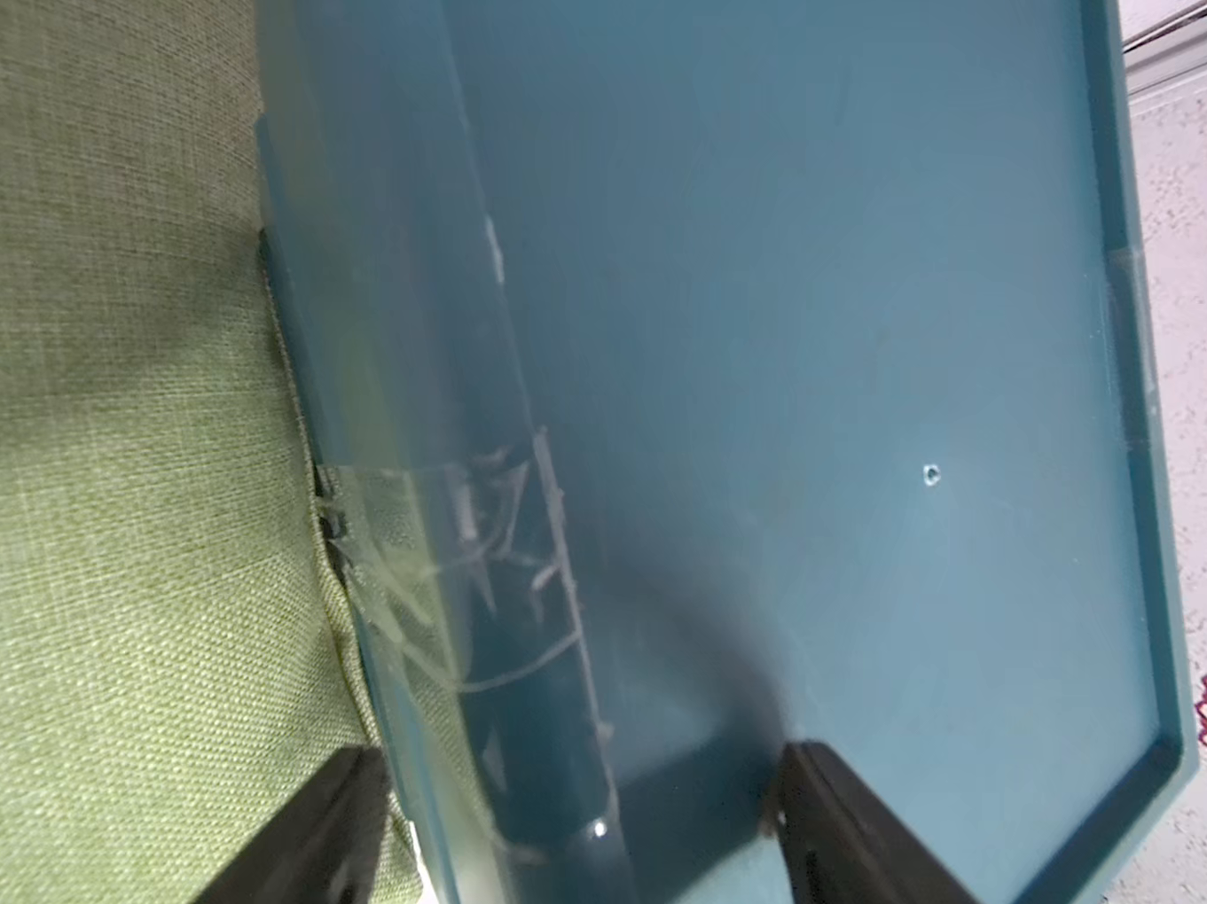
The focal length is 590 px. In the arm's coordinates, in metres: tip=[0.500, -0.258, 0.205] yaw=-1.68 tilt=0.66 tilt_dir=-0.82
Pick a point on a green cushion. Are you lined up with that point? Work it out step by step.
Green cushion: at (71, 660)
Going straight down, the gripper lands at: (596, 776)
Gap right in the picture: about -0.087 m
Gap up in the picture: about 0.006 m
Picture right, in the arm's axes = (cos(yaw), sin(yaw)) = (cos(-1.68), sin(-1.68)) = (-0.109, -0.994)
Picture up, in the arm's axes = (-sin(yaw), cos(yaw)) = (0.994, -0.109)
Move = gap right * picture right + gap up * picture up = -0.087 * (-0.109, -0.994) + 0.006 * (0.994, -0.109) = (0.015, 0.086) m
Target = tip + move = (0.500, -0.258) + (0.015, 0.086) = (0.515, -0.172) m
Distance to move = sqrt(0.015^2 + 0.086^2) = 0.087 m
Lined up (within 0.02 m)? 0.087 >= 0.02, so no
